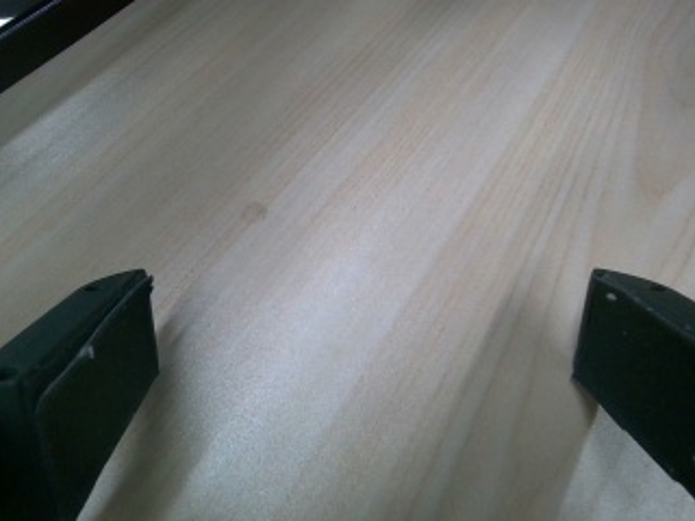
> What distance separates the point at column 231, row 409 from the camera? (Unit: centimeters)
9.4 cm.
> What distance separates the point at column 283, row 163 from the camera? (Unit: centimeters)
12.3 cm.
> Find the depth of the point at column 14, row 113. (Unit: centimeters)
12.6 cm.
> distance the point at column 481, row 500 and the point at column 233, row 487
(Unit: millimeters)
46 mm.
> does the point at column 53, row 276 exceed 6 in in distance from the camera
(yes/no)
No.
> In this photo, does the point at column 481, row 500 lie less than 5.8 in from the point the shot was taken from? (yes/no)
Yes.
